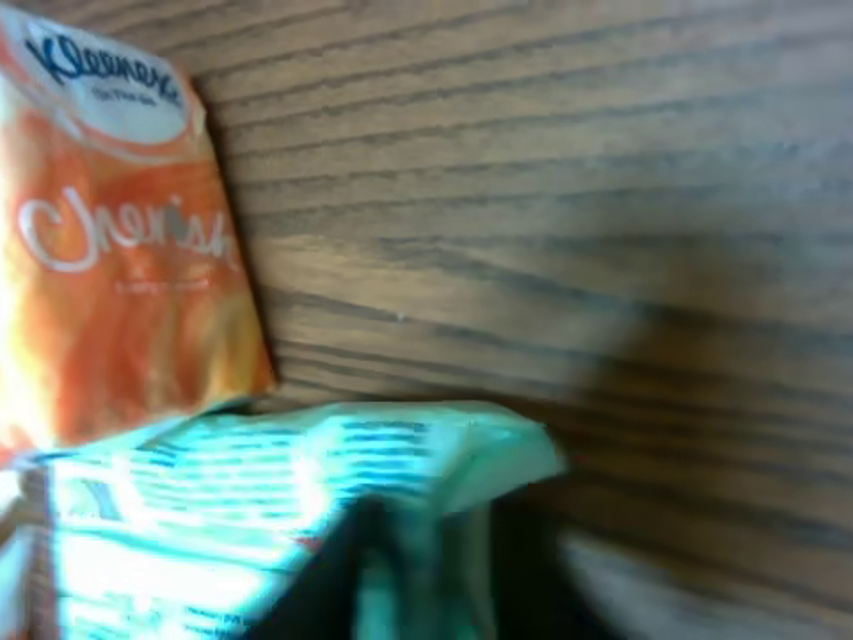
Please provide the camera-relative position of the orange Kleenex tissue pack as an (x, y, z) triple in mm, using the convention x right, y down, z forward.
(-58, -11, 93)
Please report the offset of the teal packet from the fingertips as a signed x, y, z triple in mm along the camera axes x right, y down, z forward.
(-53, 8, 28)
